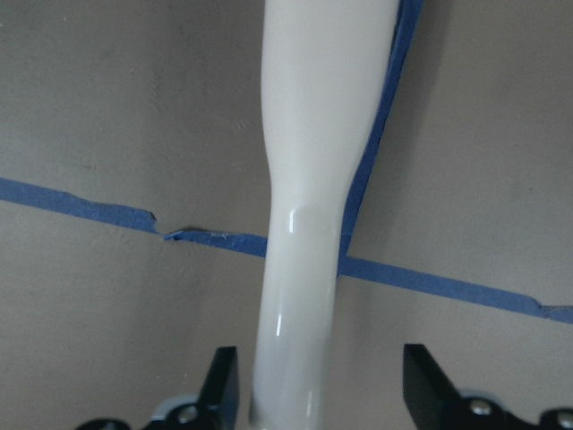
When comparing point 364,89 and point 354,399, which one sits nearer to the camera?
point 364,89

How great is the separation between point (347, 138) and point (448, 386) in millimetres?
79

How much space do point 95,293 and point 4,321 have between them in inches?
1.87

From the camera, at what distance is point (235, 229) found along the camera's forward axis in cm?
18.9

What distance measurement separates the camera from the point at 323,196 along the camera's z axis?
0.416 feet

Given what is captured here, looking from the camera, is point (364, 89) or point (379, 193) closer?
point (364, 89)

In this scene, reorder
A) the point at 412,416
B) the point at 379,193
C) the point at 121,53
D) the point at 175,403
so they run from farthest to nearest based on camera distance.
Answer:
1. the point at 175,403
2. the point at 379,193
3. the point at 121,53
4. the point at 412,416

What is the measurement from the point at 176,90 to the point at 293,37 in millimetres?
71

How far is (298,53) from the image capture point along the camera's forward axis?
0.388 feet

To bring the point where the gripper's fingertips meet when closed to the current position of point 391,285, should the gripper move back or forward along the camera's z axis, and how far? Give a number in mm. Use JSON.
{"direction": "forward", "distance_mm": 39}

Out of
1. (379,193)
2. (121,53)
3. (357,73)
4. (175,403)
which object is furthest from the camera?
(175,403)

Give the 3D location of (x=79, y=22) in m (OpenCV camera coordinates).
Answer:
(-0.082, -0.076, 0.162)

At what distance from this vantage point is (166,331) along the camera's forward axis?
20.3 cm

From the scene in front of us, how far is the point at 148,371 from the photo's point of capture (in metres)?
0.209

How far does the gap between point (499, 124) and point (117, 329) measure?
0.199 meters

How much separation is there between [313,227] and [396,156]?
0.074 m

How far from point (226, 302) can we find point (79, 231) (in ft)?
0.242

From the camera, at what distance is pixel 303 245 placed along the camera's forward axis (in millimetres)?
127

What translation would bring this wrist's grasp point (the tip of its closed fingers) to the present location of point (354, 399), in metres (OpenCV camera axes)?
(0.023, 0.039, 0.058)

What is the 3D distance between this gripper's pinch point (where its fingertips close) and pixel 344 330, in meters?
0.049

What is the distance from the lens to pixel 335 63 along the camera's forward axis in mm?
119

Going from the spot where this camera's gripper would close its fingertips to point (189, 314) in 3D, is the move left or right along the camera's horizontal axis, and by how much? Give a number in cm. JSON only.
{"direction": "left", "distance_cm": 6.0}

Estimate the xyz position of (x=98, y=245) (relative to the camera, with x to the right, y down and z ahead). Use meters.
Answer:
(-0.086, 0.013, 0.189)

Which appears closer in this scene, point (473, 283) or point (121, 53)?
point (121, 53)

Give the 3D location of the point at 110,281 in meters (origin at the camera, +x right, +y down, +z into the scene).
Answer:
(-0.083, 0.031, 0.194)

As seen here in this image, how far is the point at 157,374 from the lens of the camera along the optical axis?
210 millimetres

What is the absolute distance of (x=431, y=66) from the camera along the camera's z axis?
0.172 metres
